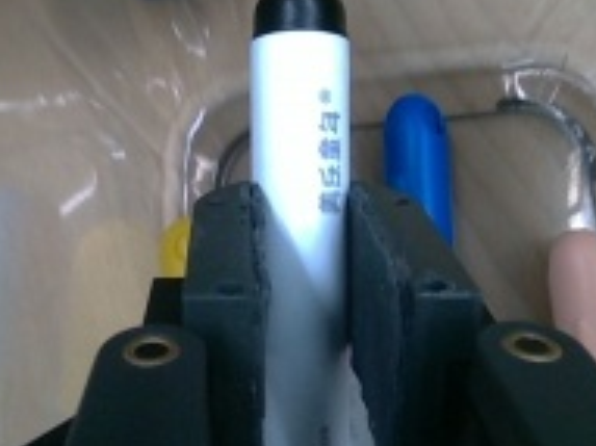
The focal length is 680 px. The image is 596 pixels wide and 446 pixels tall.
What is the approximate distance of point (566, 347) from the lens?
7.2 centimetres

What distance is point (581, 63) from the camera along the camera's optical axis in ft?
0.63

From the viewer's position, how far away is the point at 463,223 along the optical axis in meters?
0.18

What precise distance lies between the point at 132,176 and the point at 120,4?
0.05m

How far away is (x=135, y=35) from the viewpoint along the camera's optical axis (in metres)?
0.19

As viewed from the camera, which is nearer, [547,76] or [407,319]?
[407,319]

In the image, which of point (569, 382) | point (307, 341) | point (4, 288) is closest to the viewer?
point (569, 382)

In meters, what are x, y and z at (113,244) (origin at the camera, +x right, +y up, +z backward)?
(-0.051, -0.006, -0.185)

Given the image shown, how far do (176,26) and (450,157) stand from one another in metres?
0.09

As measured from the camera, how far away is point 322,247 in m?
0.10

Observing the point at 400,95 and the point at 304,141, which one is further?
the point at 400,95

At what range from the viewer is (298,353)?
0.308 feet

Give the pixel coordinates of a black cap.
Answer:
(301, 7)

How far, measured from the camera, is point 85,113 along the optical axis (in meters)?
0.19

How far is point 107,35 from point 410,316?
0.501 ft

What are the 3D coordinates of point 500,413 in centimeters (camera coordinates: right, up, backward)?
(1.9, -1.8, -6.6)

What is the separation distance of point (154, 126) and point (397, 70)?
71 millimetres

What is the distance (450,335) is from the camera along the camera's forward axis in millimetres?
74
